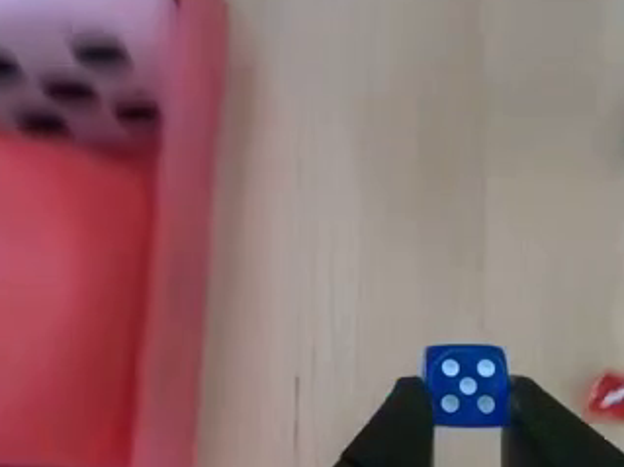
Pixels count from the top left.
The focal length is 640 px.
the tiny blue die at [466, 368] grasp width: 1.3 cm.
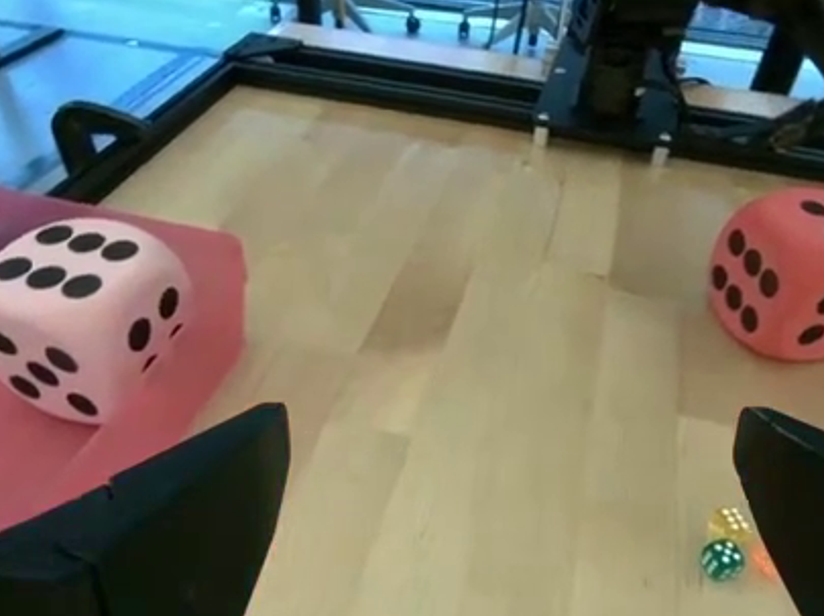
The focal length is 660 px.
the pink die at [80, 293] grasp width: 9.0 cm.
